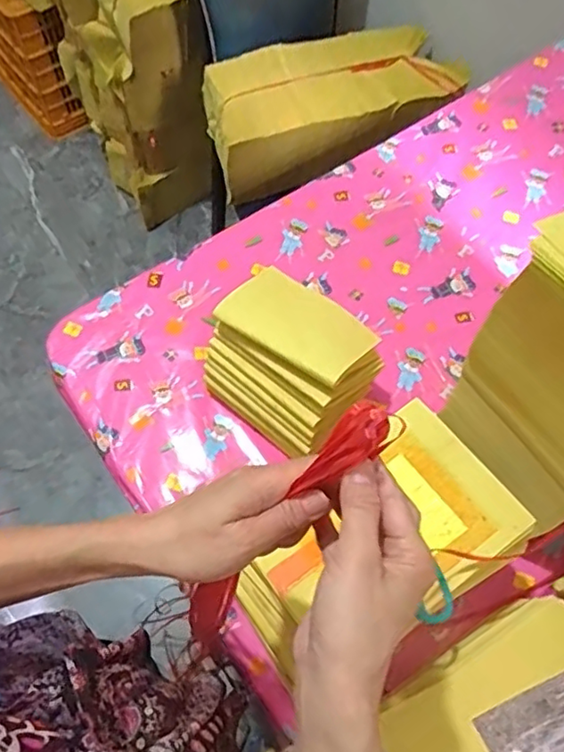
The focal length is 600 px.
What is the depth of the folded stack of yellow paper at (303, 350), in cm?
68.7
